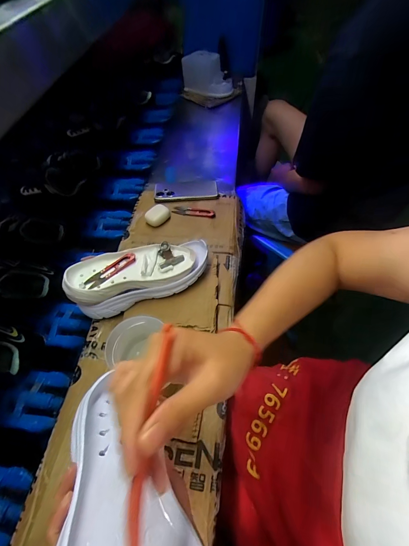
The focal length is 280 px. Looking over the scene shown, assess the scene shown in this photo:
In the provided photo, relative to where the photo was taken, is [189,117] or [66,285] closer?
[66,285]

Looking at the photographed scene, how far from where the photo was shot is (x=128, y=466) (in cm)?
15.5

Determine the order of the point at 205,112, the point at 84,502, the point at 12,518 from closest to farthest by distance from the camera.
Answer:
the point at 84,502
the point at 12,518
the point at 205,112

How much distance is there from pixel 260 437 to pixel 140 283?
32.2 centimetres

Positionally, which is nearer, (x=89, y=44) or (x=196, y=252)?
(x=196, y=252)

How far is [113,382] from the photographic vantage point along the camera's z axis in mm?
222

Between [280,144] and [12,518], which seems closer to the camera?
[12,518]

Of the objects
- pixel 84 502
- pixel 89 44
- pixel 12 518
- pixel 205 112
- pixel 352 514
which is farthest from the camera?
pixel 205 112

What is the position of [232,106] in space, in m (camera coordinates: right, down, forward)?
(0.107, -0.627, 1.044)

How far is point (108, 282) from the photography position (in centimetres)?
47.5

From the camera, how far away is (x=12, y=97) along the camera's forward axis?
0.81 metres

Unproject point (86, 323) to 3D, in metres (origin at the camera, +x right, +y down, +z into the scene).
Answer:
(-0.230, 0.099, 0.543)

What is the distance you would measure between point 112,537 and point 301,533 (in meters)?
0.28

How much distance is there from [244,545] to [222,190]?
68.6 centimetres

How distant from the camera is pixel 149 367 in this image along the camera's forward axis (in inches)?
7.16

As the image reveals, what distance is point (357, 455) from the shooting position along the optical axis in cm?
24.1

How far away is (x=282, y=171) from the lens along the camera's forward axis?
938 millimetres

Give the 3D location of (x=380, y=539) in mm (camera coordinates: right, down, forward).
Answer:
(125, 188, 196)

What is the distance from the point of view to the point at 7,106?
821mm

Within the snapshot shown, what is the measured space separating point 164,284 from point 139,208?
27.3 centimetres

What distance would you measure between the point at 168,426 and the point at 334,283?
0.792 ft

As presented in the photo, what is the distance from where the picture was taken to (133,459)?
0.16m

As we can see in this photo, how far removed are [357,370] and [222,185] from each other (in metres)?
0.52
